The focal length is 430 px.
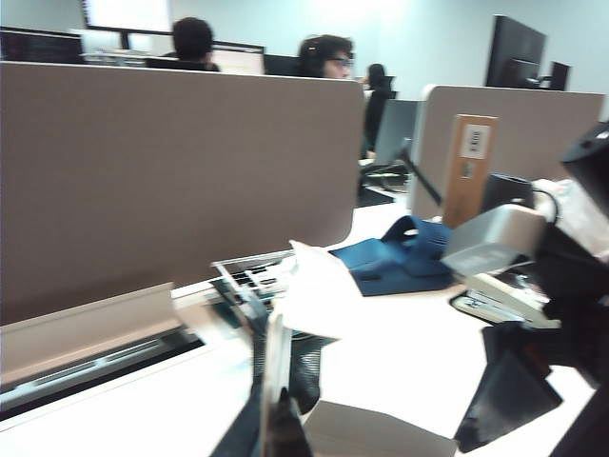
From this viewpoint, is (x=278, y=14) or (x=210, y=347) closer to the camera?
(x=210, y=347)

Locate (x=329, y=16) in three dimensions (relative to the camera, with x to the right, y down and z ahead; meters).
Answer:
(0.218, -2.732, 5.567)

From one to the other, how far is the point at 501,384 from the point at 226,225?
0.512 metres

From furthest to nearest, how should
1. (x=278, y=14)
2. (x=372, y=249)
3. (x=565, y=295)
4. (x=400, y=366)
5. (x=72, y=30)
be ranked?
(x=278, y=14) → (x=72, y=30) → (x=372, y=249) → (x=400, y=366) → (x=565, y=295)

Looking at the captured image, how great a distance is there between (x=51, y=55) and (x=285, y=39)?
8.837 ft

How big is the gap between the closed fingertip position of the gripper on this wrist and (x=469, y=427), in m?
0.212

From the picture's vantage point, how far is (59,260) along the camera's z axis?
1.819 feet

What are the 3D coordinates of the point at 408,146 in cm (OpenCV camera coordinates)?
(19.9, -17.4, 89.8)

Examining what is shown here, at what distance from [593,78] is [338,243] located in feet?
13.651

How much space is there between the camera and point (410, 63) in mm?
5631

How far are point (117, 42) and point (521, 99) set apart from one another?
3.691 metres

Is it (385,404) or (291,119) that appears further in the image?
(291,119)

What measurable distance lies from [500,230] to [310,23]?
5841 mm

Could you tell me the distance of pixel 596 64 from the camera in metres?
3.893

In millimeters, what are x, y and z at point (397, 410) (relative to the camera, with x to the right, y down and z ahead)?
(95, 203, 487)

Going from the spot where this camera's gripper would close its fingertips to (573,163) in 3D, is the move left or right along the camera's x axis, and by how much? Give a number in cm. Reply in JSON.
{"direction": "right", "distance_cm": 16.4}

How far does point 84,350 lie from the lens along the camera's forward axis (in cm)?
56.2

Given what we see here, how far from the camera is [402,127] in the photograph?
1.324 m

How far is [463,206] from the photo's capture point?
848mm

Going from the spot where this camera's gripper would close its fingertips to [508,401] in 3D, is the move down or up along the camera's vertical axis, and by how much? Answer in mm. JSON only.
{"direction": "down", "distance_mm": 69}

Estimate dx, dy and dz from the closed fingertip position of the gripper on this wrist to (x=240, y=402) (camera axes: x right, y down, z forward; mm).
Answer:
(-72, 156, 393)

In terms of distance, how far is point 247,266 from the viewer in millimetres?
651

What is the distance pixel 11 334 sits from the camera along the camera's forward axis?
1.683ft

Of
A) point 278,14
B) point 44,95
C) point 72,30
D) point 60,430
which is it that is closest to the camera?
point 60,430

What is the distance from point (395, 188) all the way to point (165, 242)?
998 mm

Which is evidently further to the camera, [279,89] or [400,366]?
[279,89]

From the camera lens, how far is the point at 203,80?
0.603 m
